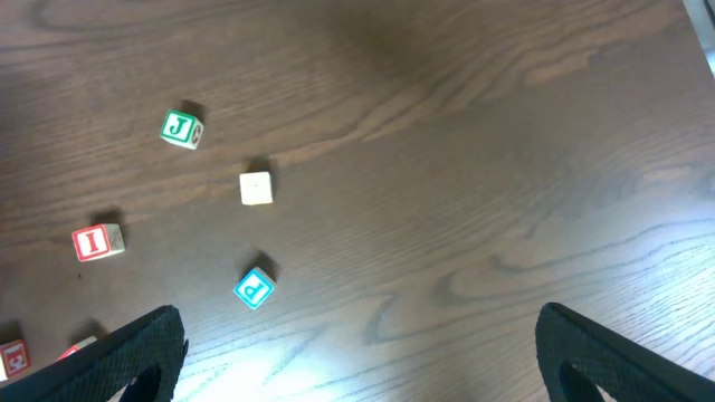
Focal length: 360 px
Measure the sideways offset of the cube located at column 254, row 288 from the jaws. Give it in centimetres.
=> Around 10.4cm left.
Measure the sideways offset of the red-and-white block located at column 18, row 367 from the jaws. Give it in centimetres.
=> Around 32.7cm left.
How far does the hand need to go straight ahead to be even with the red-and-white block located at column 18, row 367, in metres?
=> That'd be 0.176m.
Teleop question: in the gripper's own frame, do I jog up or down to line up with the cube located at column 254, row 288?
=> The gripper should go down.
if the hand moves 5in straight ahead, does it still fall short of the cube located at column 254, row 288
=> Yes.
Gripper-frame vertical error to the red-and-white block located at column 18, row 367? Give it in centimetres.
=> Shift 22.3cm down.
